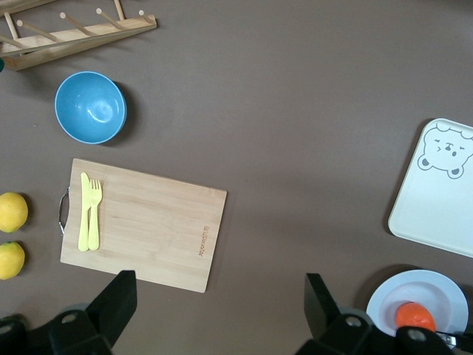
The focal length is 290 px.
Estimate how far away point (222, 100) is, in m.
0.591
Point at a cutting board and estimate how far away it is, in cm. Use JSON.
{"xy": [160, 222], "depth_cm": 61.8}
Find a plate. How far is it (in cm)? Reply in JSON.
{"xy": [426, 288], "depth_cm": 64.8}
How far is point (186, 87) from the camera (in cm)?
58.7
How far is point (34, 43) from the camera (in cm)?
51.1
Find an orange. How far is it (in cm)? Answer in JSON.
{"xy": [412, 314], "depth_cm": 63.6}
